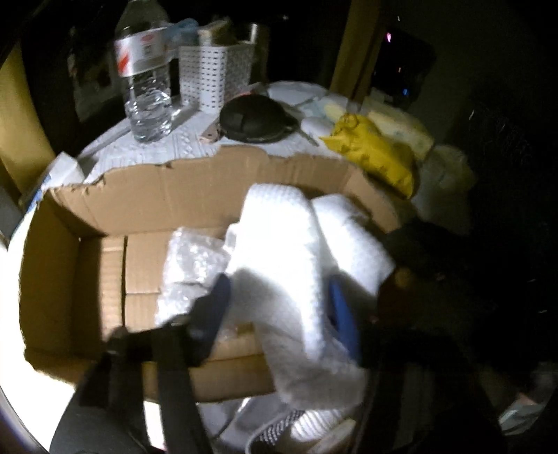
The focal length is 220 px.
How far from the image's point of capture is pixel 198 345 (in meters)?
0.066

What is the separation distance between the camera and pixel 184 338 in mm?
64

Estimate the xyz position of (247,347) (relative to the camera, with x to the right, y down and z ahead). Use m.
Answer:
(-0.020, 0.084, 0.129)

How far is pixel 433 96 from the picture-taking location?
3.987 ft

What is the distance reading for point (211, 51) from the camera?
0.215m

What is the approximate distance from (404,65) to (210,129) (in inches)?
68.64

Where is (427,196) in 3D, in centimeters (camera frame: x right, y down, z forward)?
(24.2, -4.6, 28.2)

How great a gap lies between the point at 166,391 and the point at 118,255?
14.6cm

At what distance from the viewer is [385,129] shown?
27.4 cm

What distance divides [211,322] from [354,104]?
38.3 centimetres

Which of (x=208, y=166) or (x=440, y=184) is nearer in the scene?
(x=208, y=166)

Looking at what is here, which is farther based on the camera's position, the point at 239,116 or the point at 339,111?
the point at 339,111

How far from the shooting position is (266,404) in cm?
10.0

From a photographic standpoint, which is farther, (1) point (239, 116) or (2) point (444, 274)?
(1) point (239, 116)

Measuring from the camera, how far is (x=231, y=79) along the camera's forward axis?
10.68 inches

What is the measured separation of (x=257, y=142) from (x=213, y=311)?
230 mm

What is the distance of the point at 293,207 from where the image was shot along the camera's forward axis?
127mm

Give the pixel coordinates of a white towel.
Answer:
[279,251]
